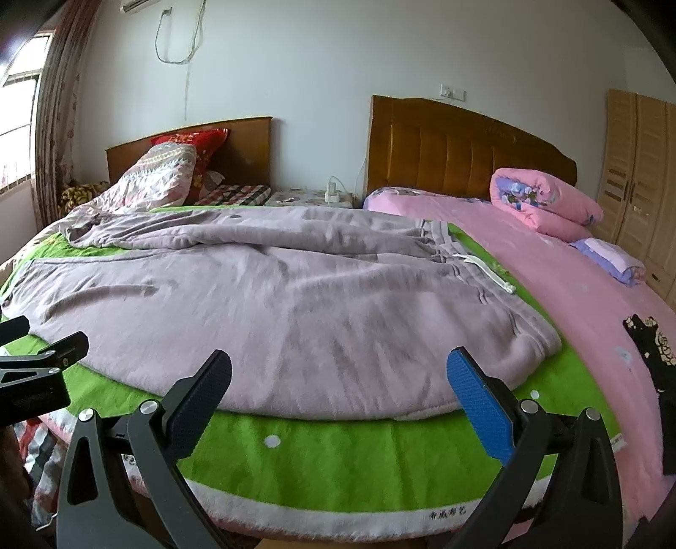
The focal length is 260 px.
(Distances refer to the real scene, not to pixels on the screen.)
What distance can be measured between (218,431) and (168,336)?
0.11 meters

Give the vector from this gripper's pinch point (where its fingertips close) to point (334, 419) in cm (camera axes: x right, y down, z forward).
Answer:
(-0.4, 5.6, 2.7)

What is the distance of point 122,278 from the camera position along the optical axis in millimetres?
262

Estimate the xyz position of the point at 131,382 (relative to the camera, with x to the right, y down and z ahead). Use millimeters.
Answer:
(-165, 81, 146)

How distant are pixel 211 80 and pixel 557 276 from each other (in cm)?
214.0

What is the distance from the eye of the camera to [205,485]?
0.10 metres

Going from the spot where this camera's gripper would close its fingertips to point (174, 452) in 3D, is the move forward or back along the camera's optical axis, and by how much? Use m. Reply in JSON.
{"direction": "back", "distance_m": 0.077}

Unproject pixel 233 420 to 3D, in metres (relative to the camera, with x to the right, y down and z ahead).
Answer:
(-0.070, 0.093, 0.145)

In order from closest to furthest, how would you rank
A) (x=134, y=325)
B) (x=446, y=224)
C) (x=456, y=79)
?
1. (x=134, y=325)
2. (x=446, y=224)
3. (x=456, y=79)

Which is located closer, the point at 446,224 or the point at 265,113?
the point at 446,224

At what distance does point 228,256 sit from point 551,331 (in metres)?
0.40

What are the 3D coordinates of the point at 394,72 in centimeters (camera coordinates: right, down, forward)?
(34.4, -131.5, 124.0)

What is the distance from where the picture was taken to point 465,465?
0.12 meters

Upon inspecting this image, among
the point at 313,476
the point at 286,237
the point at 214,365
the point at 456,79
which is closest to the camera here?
the point at 214,365

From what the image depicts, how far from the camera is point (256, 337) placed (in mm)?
211

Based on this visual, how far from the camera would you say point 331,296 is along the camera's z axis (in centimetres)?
26.6

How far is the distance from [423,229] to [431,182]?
114.9 centimetres

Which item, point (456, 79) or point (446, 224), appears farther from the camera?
point (456, 79)

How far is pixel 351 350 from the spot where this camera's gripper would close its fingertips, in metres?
0.08

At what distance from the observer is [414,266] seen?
0.33 metres

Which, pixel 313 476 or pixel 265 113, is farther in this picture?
pixel 265 113

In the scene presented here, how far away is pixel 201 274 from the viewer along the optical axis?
0.29 m

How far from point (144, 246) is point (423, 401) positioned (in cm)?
44.8

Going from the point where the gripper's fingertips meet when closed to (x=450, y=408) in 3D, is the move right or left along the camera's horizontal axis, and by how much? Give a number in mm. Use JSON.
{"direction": "right", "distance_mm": 79}

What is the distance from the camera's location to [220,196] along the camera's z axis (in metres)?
1.35

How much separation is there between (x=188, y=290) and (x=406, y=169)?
146.4 cm

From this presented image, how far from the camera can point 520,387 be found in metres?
0.18
